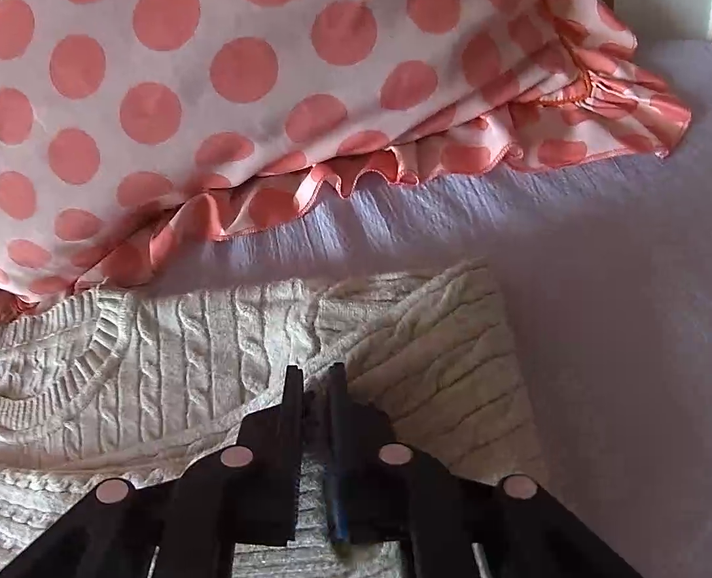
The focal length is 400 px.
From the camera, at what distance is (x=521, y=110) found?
203 mm

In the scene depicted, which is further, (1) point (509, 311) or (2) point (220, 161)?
(2) point (220, 161)

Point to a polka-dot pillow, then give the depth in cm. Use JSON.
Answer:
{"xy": [186, 46], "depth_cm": 13.1}

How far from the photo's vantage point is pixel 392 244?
0.19 meters

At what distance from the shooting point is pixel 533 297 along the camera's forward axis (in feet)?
0.50

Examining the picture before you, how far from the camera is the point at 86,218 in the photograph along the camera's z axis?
17.1cm

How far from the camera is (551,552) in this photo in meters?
0.05

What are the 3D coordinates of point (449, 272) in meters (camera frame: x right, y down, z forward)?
(0.032, -0.005, 0.136)

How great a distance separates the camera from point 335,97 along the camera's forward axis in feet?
0.54

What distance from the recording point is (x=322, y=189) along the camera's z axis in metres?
0.21

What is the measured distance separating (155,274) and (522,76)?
240 mm

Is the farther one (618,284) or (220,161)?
(220,161)

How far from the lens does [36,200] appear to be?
15.4cm

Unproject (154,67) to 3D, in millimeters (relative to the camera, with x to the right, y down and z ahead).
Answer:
(-81, -92, 133)

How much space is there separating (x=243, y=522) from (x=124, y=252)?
20.3cm

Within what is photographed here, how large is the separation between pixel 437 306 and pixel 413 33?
120 mm

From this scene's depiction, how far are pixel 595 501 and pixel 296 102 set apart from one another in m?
0.20

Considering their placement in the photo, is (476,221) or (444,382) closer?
(444,382)
